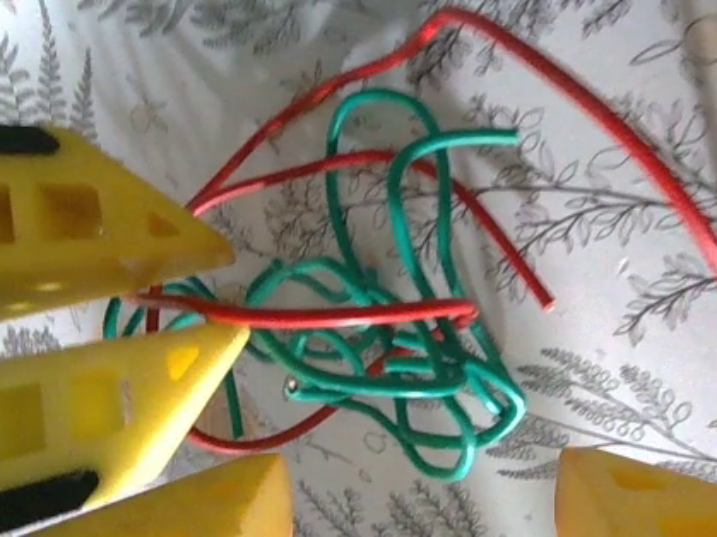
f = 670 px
(1) What's the camera depth reading for the spot at pixel (584, 130)?
Solution: ~13.7 cm
(2) what depth is the spot at pixel (413, 454) at
Solution: ~17.8 cm
(3) What's the range from the camera to the spot at pixel (250, 418)?
Solution: ~21.0 cm
